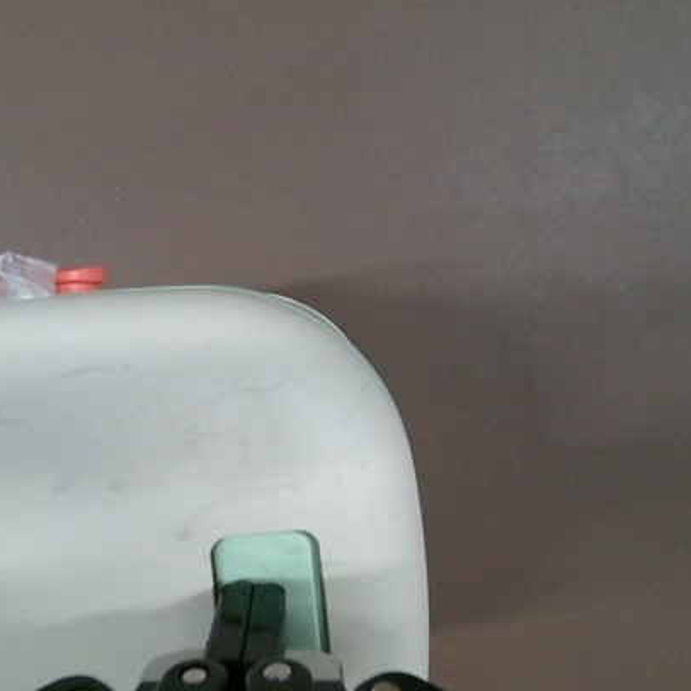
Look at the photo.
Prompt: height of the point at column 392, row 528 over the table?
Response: 0.176 m

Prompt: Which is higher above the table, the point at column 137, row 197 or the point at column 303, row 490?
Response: The point at column 303, row 490

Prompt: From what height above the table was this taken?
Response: 0.329 m

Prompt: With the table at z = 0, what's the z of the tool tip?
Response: 0.184 m

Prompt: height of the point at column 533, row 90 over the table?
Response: 0.000 m

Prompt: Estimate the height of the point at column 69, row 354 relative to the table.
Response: 0.181 m

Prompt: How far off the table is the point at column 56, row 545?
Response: 0.184 m

